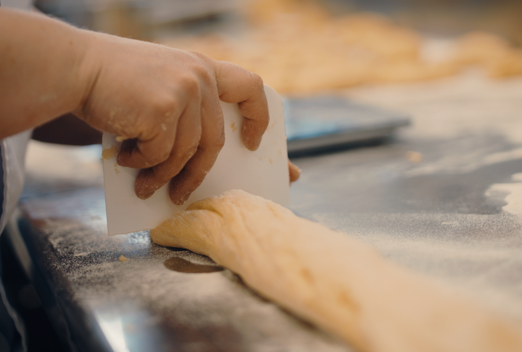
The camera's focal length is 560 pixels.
Q: How long is the plastic bench scraper at column 216, row 182? A rough figure will do.
A: 123mm
Q: What's the depth of the plastic bench scraper at column 216, row 182 in this frame? A rough figure will do.
A: 368mm
